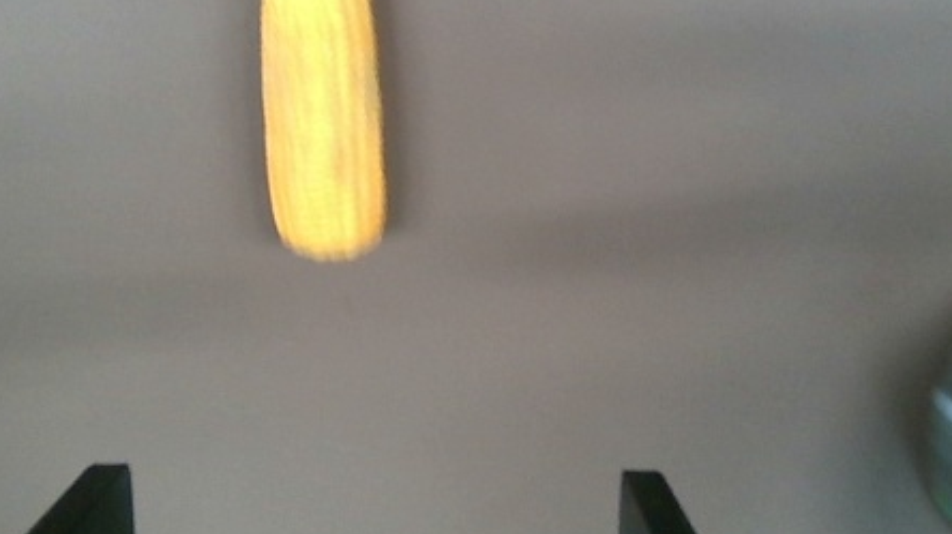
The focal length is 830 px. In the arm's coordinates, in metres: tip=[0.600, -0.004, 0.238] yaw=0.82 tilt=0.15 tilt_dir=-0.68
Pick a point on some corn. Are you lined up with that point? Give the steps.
Corn: at (320, 86)
Going straight down, the gripper lands at: (404, 174)
Gap right in the image ~ -0.032 m
Gap up in the image ~ 0.051 m
Image right, in the arm's axes = (cos(yaw), sin(yaw)) = (cos(0.82), sin(0.82)) = (0.682, 0.731)
Image up, in the arm's axes = (-sin(yaw), cos(yaw)) = (-0.731, 0.682)
Move = gap right * image right + gap up * image up = -0.032 * (0.682, 0.731) + 0.051 * (-0.731, 0.682) = (-0.059, 0.011) m
New position = tip + move = (0.600, -0.004) + (-0.059, 0.011) = (0.541, 0.007) m
Distance to move = sqrt((-0.059)**2 + 0.011**2) = 0.060 m
Lined up (within 0.02 m)? 0.060 >= 0.02, so no
